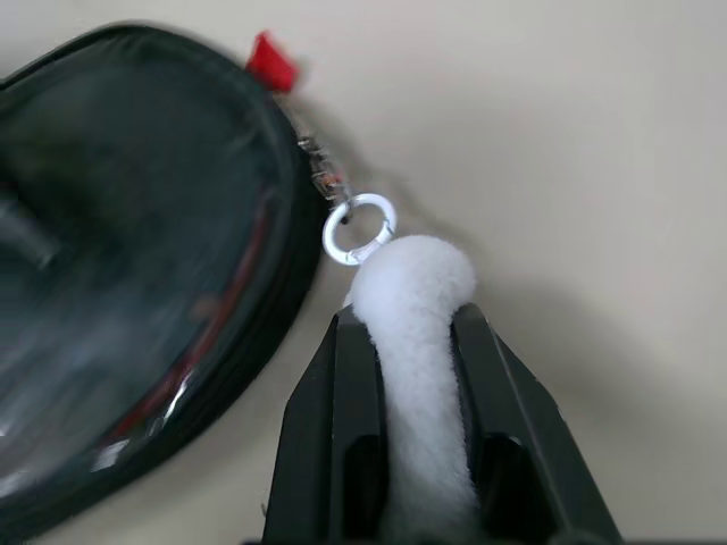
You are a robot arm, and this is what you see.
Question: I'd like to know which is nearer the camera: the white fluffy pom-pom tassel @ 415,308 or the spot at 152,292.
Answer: white fluffy pom-pom tassel @ 415,308

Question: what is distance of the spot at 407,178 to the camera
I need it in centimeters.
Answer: 14.1

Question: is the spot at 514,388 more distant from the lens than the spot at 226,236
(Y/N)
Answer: N

